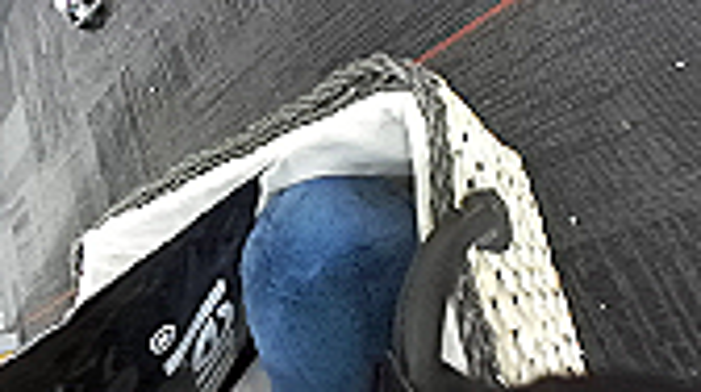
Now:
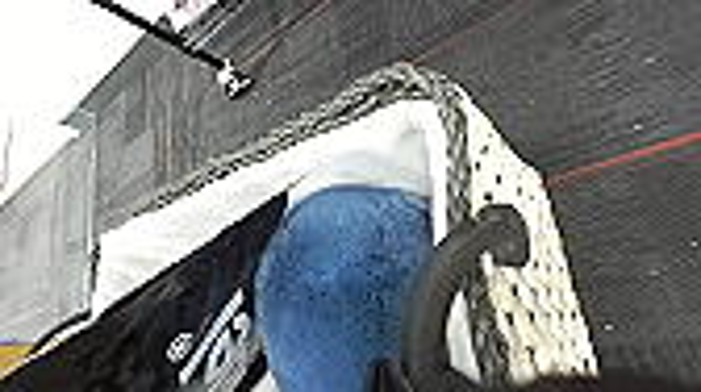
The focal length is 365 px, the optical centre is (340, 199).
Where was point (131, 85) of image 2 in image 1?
out of view
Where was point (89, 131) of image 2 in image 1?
out of view
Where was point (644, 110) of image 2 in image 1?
out of view
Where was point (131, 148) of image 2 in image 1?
[8, 125]
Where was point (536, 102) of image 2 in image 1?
out of view
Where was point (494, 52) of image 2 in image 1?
out of view
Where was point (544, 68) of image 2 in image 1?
out of view
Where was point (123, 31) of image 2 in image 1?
out of view
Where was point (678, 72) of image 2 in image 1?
out of view
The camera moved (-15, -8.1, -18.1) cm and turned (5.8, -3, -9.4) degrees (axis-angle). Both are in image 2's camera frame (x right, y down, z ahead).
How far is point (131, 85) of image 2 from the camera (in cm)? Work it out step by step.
Match in image 1: out of view, so can't triangulate
Depth by eye ≈ 150.6 cm
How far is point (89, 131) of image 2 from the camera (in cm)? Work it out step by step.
Match in image 1: out of view, so can't triangulate
Depth by eye ≈ 167.0 cm
